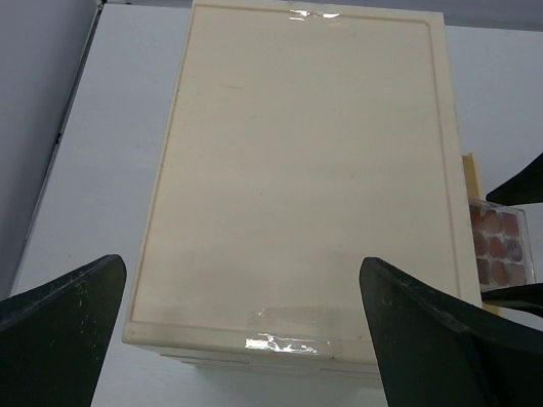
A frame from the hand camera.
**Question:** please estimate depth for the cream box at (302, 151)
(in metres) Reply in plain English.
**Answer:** Looks like 0.23 meters.

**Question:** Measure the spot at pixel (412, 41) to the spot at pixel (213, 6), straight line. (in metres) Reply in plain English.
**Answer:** Close to 0.13 meters.

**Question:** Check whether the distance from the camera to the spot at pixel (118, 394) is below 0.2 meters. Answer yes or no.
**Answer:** No.

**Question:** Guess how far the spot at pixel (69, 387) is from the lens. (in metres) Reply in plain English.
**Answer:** 0.10 meters.

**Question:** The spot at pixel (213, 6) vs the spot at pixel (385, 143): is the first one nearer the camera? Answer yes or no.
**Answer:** No.

